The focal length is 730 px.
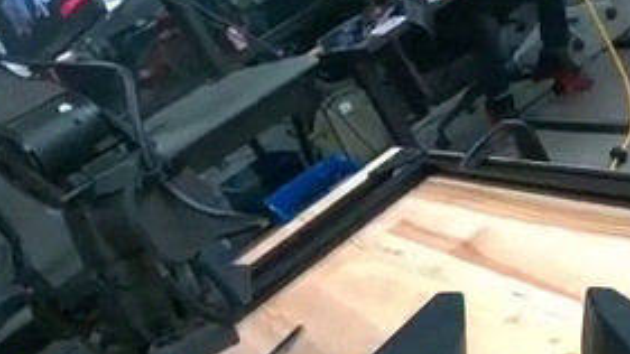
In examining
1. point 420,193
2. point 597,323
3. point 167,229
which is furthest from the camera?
point 420,193

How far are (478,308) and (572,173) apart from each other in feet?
0.53

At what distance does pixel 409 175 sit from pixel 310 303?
0.21m

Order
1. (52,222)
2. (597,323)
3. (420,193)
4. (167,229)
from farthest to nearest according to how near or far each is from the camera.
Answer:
(420,193) → (52,222) → (167,229) → (597,323)

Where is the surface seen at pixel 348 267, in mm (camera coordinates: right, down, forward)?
(36, 91, 732)

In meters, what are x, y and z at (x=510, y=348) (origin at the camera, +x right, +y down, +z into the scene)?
(0.128, 0.112, 0.459)

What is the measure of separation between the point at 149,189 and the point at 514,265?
0.27 metres

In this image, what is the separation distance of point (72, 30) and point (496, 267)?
86.4cm

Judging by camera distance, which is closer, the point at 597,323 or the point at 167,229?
the point at 597,323

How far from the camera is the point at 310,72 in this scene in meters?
1.20

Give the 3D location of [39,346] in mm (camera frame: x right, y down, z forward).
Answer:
(-358, 226, 1039)

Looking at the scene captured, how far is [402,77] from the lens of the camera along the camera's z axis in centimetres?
365.0

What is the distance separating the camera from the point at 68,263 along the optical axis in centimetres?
69.6

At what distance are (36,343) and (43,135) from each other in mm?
585

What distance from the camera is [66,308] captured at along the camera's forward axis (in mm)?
700

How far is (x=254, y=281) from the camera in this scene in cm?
81.7

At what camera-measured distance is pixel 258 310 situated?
76.6cm

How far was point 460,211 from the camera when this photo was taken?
0.69 meters

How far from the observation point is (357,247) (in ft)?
2.52

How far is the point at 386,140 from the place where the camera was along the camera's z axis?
12.206 ft

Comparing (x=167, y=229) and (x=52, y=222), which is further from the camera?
(x=52, y=222)

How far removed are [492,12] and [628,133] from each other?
0.82 m
